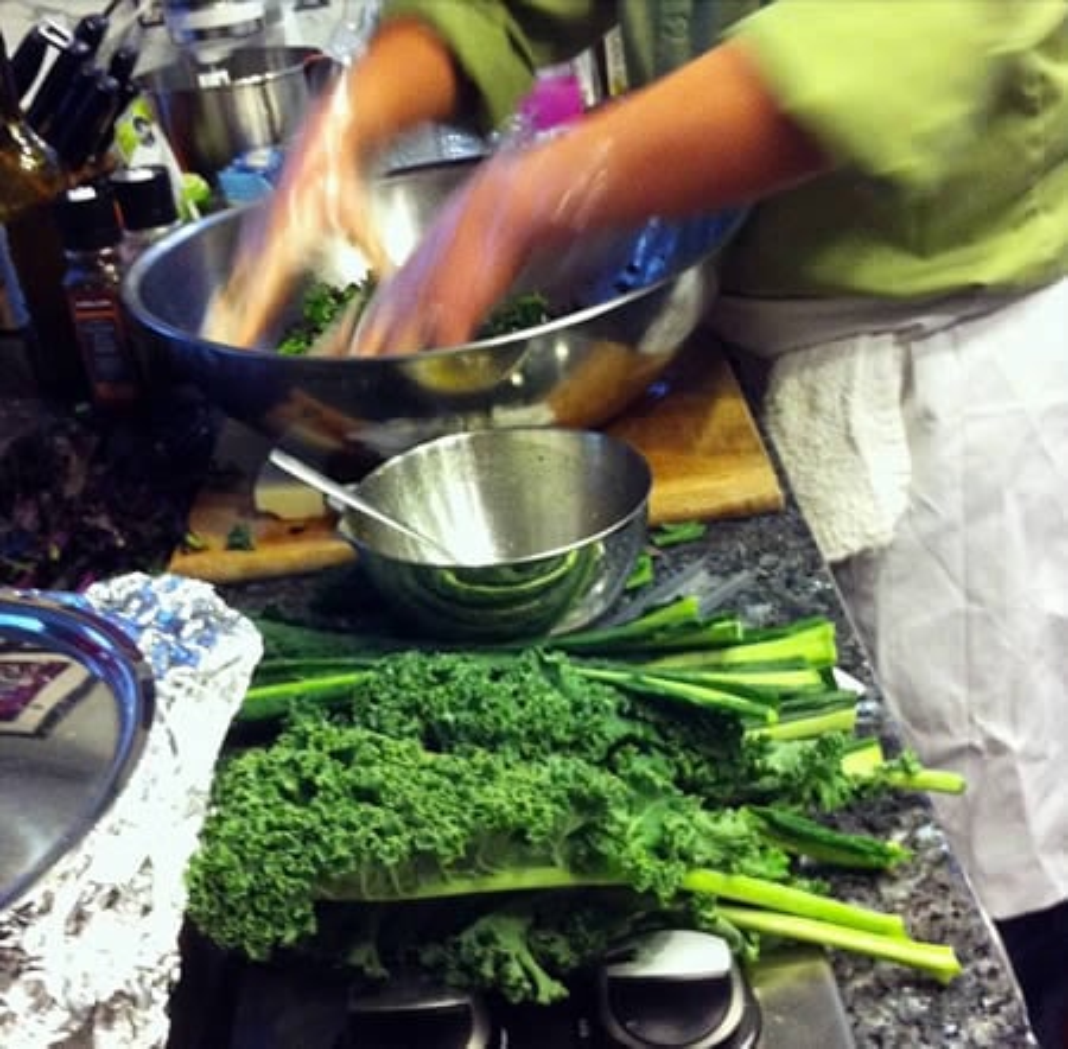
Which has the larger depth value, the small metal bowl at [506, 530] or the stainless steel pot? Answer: My answer is the stainless steel pot.
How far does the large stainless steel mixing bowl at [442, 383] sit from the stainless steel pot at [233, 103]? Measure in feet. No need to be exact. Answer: It comes to 2 ft.
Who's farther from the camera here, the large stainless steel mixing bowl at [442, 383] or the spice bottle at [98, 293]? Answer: The spice bottle.
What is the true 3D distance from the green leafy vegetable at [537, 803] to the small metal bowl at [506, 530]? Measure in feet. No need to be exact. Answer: The distance is about 1 ft.
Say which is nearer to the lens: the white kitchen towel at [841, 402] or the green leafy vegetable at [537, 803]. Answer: The green leafy vegetable, it seems.
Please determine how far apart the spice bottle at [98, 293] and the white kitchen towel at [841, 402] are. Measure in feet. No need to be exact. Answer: They're about 2 ft apart.
